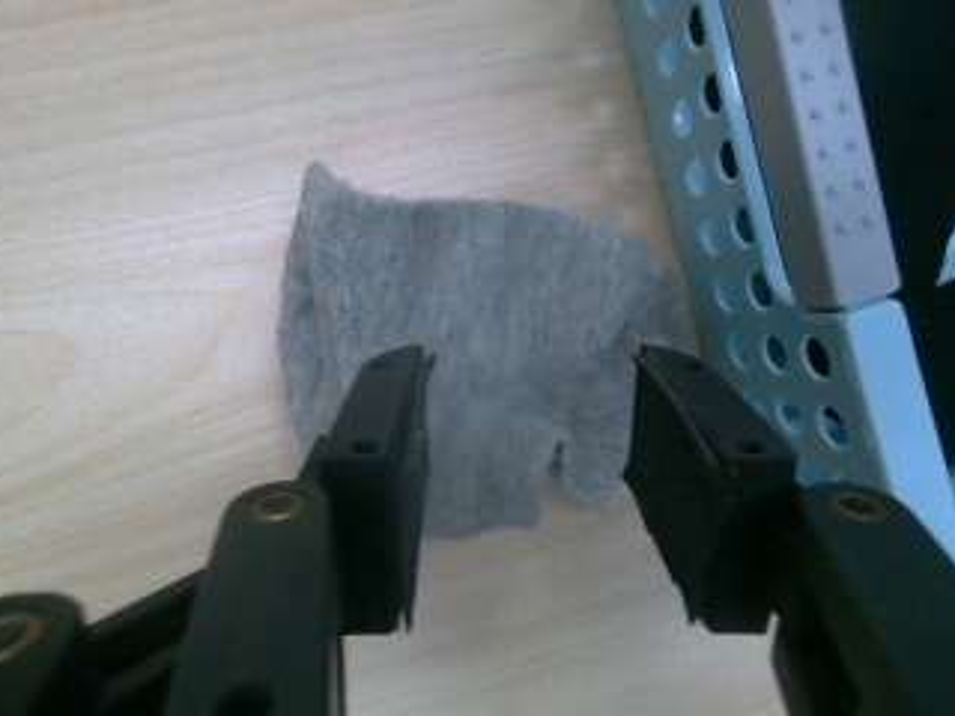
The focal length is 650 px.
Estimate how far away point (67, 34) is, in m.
0.156
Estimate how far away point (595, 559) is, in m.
0.185
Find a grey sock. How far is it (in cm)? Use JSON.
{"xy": [478, 359], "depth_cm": 16.0}
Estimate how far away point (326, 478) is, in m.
0.074
